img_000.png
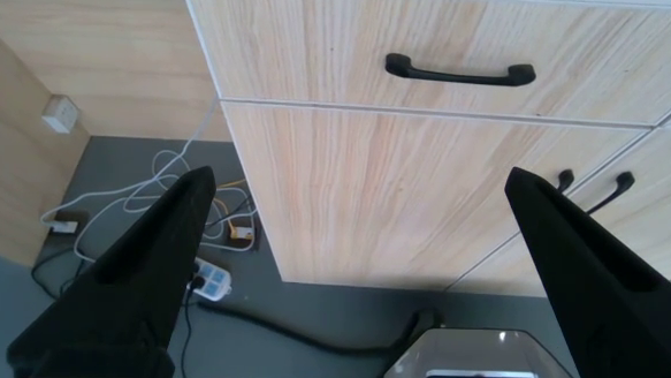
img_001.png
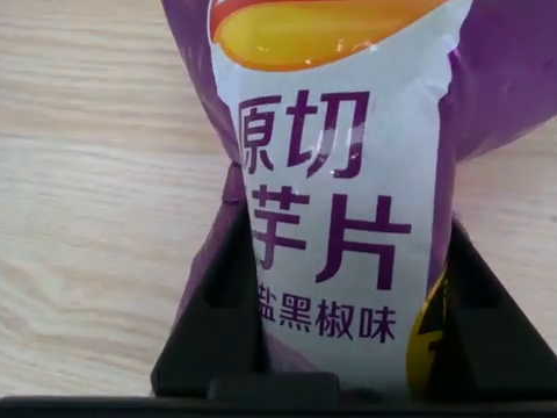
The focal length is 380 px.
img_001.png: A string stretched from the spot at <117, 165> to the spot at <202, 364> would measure 16.9 centimetres.
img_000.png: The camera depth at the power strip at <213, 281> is 100.6 centimetres.
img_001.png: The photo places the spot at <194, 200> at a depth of 19.9 centimetres.
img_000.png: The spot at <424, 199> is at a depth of 55.3 centimetres.
